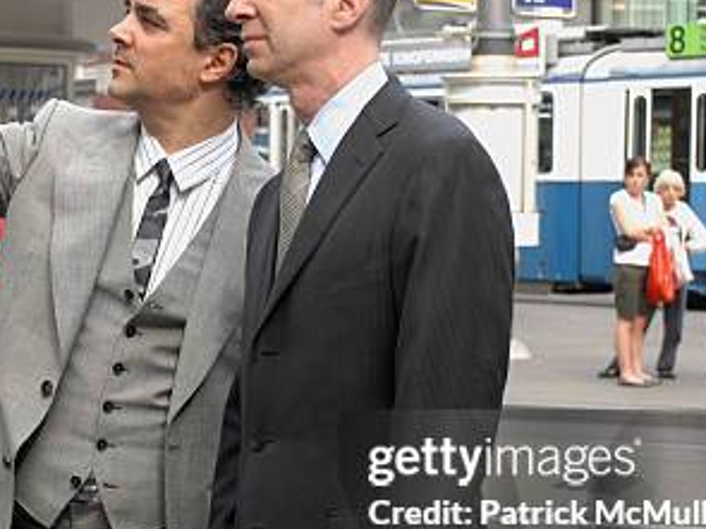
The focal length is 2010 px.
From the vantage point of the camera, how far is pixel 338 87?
2930 mm

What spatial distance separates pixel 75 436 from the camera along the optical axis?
3.09 meters

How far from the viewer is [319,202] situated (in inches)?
111

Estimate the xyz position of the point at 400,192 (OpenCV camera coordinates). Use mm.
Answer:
(65, -98, 2760)

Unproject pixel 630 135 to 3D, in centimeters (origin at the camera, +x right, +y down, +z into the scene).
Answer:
(348, -162, 2565)

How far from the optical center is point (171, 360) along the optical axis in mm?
3122

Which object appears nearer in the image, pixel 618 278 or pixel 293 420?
pixel 293 420

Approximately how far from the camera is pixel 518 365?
1634 centimetres

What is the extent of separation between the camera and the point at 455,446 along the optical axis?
2.71m

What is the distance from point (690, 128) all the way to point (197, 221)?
2200 centimetres

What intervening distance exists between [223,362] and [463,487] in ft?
1.82

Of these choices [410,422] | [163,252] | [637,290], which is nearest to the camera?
[410,422]

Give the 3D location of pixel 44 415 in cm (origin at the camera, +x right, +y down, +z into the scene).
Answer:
(-48, 23, 307)

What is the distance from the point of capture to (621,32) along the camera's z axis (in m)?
27.0

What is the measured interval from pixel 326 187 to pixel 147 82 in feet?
1.59

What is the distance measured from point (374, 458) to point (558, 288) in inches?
1002

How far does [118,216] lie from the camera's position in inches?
126

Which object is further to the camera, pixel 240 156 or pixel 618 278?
pixel 618 278

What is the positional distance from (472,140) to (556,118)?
24.2 metres

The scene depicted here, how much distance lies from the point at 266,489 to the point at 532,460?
0.43 meters

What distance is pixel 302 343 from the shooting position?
2770 millimetres

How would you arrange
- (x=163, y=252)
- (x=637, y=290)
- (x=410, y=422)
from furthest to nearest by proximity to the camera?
(x=637, y=290) → (x=163, y=252) → (x=410, y=422)
